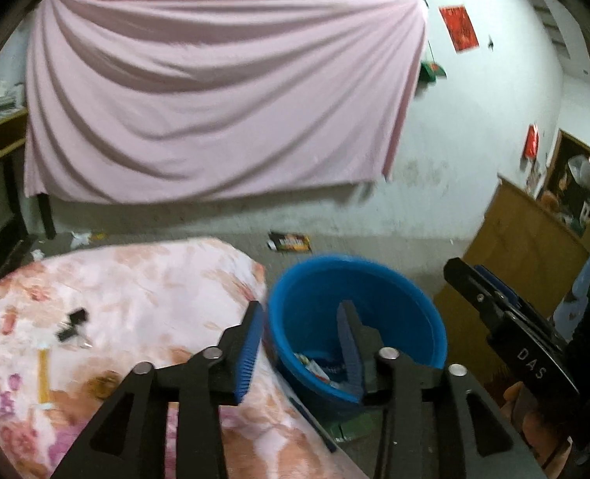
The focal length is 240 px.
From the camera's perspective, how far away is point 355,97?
879 mm

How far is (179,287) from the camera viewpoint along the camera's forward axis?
0.230 metres

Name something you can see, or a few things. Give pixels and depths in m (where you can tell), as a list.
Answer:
- dark wrapper [289,241]: 1.222 m
- blue plastic bucket [394,296]: 0.389 m
- wooden cabinet [531,249]
- floral blanket [141,288]: 0.218 m
- yellow strip [43,376]
- pink sheet [219,101]: 0.771 m

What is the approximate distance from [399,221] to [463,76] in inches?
43.87

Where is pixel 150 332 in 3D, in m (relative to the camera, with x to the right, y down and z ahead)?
(-0.135, 0.085, 0.181)

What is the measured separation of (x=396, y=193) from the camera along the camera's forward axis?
52.77 inches

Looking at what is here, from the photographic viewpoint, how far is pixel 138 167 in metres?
0.759

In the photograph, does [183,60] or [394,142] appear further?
[394,142]

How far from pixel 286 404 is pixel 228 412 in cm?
5.5

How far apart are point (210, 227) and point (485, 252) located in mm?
1161

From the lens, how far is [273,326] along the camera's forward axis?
0.879 ft

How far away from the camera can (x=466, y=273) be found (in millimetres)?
124

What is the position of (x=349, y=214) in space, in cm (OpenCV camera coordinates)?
(31.3, -14.3, 133.7)

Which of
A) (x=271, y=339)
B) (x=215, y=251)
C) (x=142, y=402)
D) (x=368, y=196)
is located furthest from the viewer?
(x=368, y=196)

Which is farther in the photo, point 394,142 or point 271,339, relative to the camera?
point 394,142

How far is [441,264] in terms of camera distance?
1409 mm

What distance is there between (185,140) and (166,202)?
0.271 meters

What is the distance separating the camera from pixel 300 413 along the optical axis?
191 millimetres
